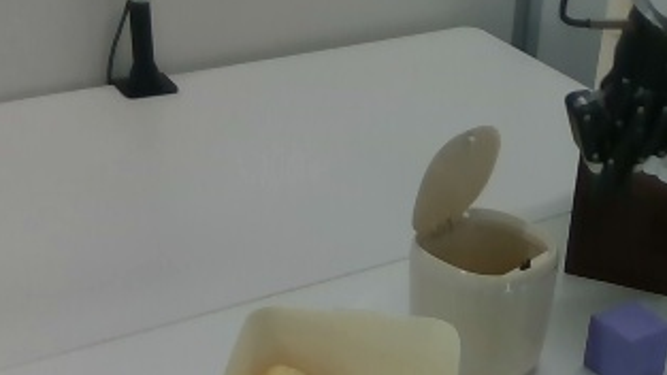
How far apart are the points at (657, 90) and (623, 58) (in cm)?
3.7
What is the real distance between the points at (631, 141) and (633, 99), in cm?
7.0
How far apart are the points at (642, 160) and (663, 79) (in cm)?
10.8
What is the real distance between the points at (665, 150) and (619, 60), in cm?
11.0
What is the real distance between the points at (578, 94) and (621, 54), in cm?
4.6
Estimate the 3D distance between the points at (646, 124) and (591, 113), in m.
0.059
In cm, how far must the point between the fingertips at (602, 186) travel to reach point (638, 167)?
3.8
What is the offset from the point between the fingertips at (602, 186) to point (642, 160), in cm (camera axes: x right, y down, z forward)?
3.2, -1.8, -2.6
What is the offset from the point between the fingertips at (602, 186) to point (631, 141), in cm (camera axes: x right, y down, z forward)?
2.4, -3.5, -2.0
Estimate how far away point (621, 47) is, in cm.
101.4
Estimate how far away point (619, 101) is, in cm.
103.3
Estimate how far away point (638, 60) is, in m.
1.000
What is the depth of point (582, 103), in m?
1.023
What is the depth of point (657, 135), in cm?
107.1
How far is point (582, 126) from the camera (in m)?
1.038
